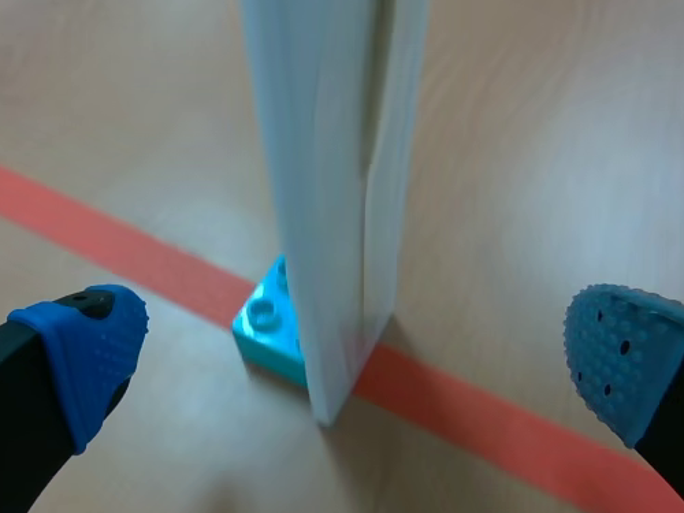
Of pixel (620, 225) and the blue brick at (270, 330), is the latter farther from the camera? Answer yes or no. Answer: No
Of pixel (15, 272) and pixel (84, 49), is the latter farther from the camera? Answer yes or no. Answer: Yes
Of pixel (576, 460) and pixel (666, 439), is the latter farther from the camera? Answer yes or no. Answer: No
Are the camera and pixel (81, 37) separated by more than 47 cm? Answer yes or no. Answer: No
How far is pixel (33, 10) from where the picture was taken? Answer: Around 26.1 cm
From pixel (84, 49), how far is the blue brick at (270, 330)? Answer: Around 18.0 cm
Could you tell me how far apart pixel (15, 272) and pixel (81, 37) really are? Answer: Around 12.8 cm
